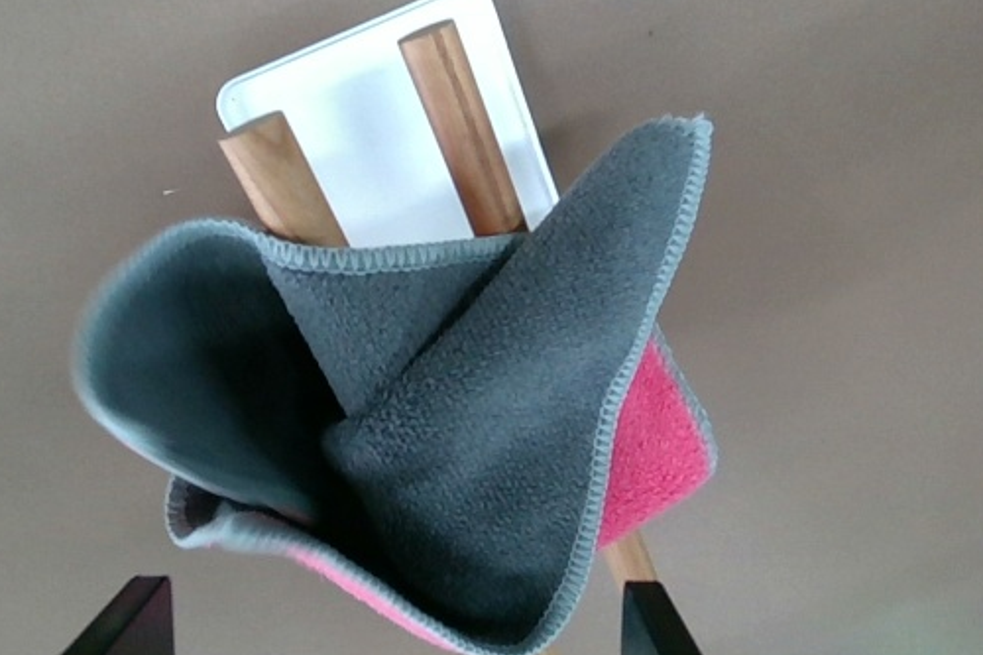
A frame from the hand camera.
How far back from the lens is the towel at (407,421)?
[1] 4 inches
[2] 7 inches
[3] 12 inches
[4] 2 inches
2
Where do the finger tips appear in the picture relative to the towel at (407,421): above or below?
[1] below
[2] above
1
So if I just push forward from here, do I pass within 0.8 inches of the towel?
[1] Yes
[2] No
2
